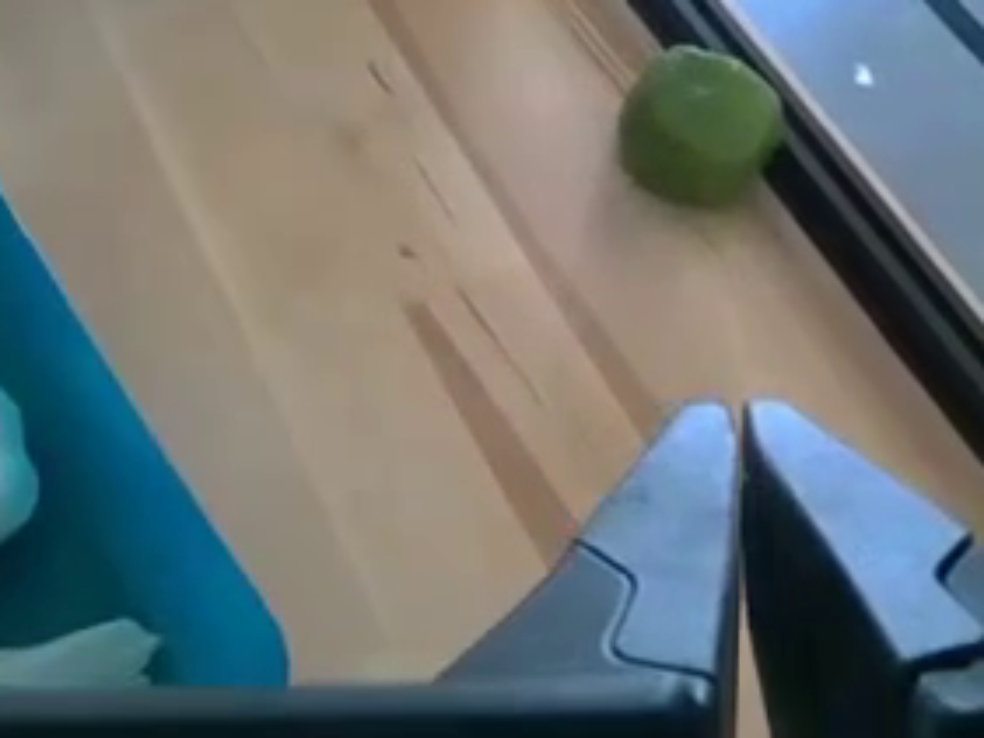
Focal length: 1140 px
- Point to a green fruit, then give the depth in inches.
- (702,124), 14.2 inches
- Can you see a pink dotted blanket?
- Nope
